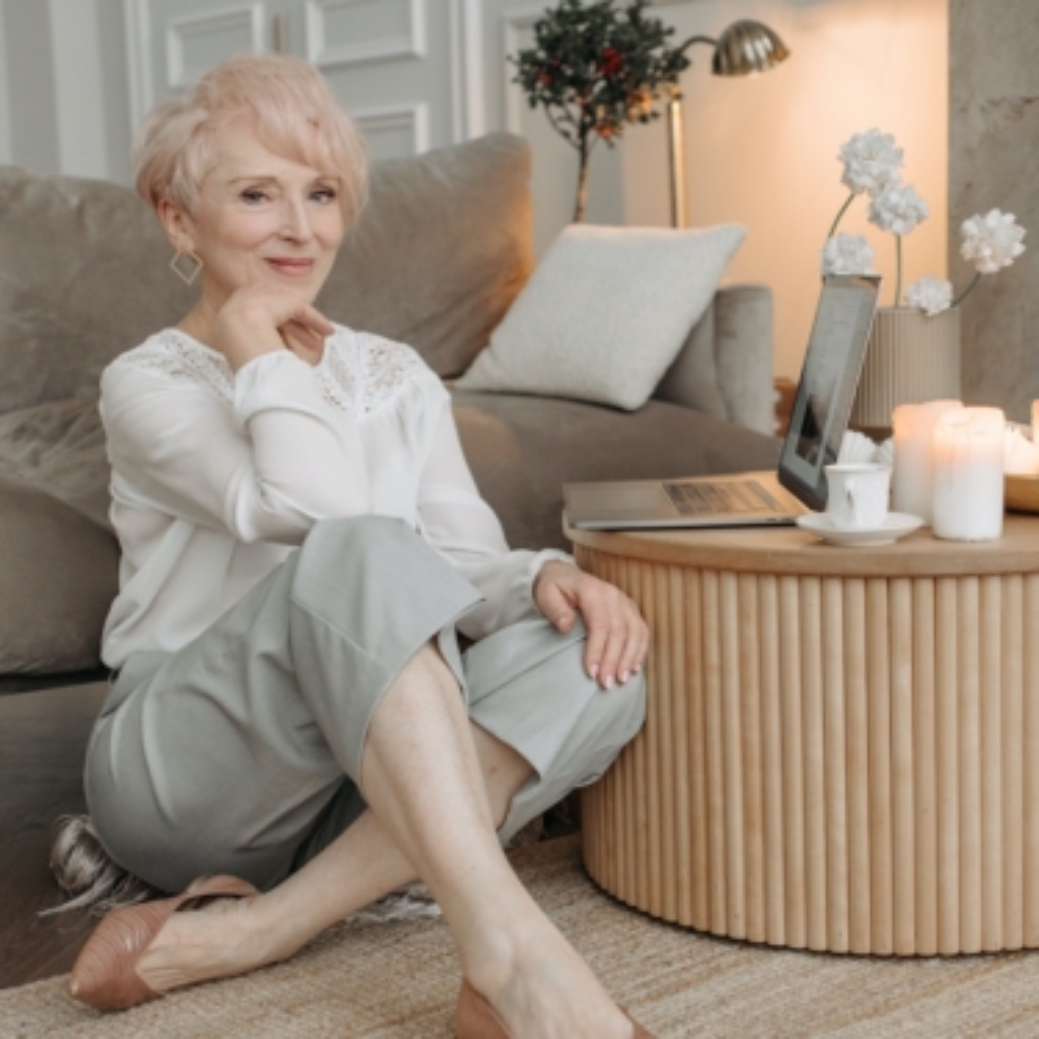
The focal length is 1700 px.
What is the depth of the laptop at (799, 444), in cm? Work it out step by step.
Edge pixels: (570, 528), (880, 280)
Real span: about 41.7 cm
Span in the image = sqrt((880 - 570)^2 + (528 - 280)^2) = 397 px
Depth = focal length * real span / span in the image = 1700 * 41.7 / 397 = 178.6 cm
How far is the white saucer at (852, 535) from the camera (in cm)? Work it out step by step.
Edge pixels: (796, 525), (924, 523)
Real span: about 11.7 cm
Span in the image = sqrt((924 - 796)^2 + (525 - 523)^2) = 128 px
Depth = focal length * real span / span in the image = 1700 * 11.7 / 128 = 155.4 cm
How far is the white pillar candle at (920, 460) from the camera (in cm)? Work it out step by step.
Edge pixels: (937, 399), (906, 513)
Real span: about 11.8 cm
Span in the image = sqrt((937 - 906)^2 + (513 - 399)^2) = 118 px
Depth = focal length * real span / span in the image = 1700 * 11.8 / 118 = 170.0 cm
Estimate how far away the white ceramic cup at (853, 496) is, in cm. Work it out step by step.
Edge pixels: (857, 463), (857, 530)
Real span: about 6.0 cm
Span in the image = 530 - 463 = 67 px
Depth = focal length * real span / span in the image = 1700 * 6.0 / 67 = 152.2 cm
